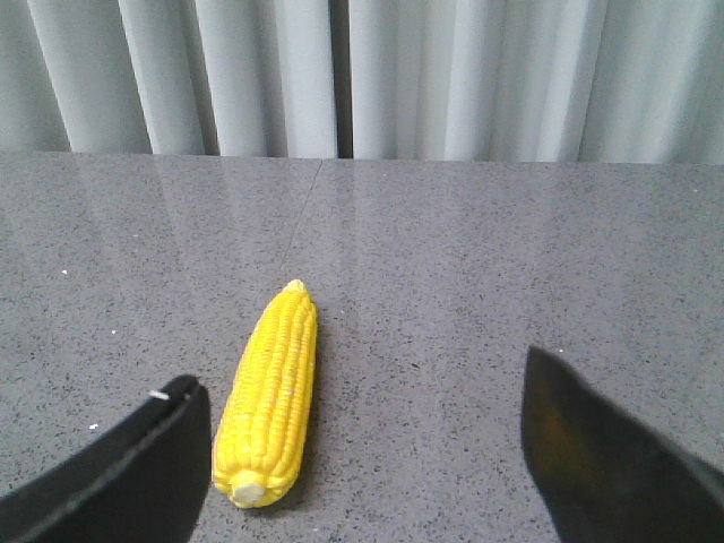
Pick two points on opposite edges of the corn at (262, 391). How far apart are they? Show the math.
Actual span: about 4.6 cm
Endpoints: (233, 387), (310, 400)
Span in the image = sqrt((310 - 233)^2 + (400 - 387)^2) = 78 px
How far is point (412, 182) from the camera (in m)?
0.640
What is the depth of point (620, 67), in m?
0.637
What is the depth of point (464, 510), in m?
0.304
